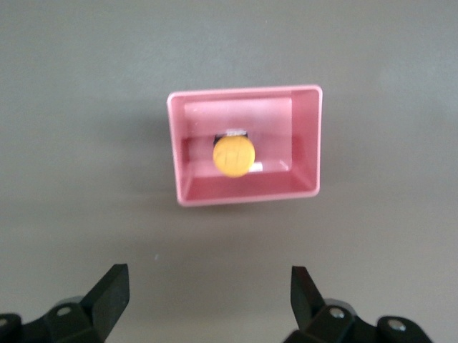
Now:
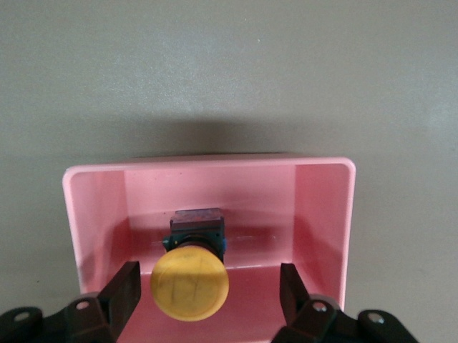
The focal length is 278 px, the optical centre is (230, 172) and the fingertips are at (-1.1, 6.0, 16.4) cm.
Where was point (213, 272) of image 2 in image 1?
[247, 146]
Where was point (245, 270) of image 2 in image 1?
[262, 173]
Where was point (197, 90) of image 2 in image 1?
[228, 55]
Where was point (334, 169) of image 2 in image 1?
[310, 94]
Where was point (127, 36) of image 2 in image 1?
[184, 21]
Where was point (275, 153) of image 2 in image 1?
[277, 86]
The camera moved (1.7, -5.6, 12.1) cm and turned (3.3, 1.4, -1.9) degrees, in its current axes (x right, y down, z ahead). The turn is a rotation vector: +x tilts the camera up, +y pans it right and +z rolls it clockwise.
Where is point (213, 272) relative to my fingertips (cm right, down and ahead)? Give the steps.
In image 1: (247, 146)
Lens distortion: small
Without the rotation = (247, 146) rotated by (-3.3, -1.4, 1.9) degrees = (241, 163)
Parallax in y = 163 - 272 = -109 px
Pixels from centre = 163 - 172 = -9 px
Depth = (focal length * move down - pixels from centre * move ahead) / parallax = (278 * (-5.6) - (-9) * 12.1) / (-109) = (-1556.8 - (-108.9)) / (-109) = -1447.9 / (-109) = 13.3 cm
Right of the camera = (x - centre x) * depth / focal length = (213 - 230) * 13.3 / 278 = -0.8 cm
Down from the camera = (y - centre y) * depth / focal length = (272 - 172) * 13.3 / 278 = 4.8 cm
Offset = (right, down, depth) - fingertips = (-0.8, 4.8, 13.3) - (-1.1, 6.0, 16.4) = (0.3, -1.2, -3.1) cm
Is that point where the fingertips would close? maybe
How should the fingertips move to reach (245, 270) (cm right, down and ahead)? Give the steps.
In image 1: (262, 173)
Lens distortion: small
Without the rotation = (262, 173) rotated by (-3.3, -1.4, 1.9) degrees = (255, 190)
Parallax in y = 190 - 270 = -80 px
Pixels from centre = 190 - 172 = 18 px
Depth = (focal length * move down - pixels from centre * move ahead) / parallax = (278 * (-5.6) - 18 * 12.1) / (-80) = (-1556.8 - 217.8) / (-80) = -1774.6 / (-80) = 22.2 cm
Right of the camera = (x - centre x) * depth / focal length = (245 - 230) * 22.2 / 278 = 1.2 cm
Down from the camera = (y - centre y) * depth / focal length = (270 - 172) * 22.2 / 278 = 7.8 cm
Offset = (right, down, depth) - fingertips = (1.2, 7.8, 22.2) - (-1.1, 6.0, 16.4) = (2.3, 1.8, 5.8) cm
Is that point where the fingertips would close? no
